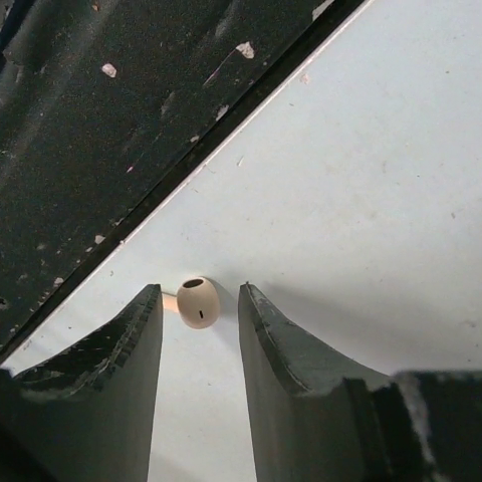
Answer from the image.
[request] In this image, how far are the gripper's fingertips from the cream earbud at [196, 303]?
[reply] approx 0.9 cm
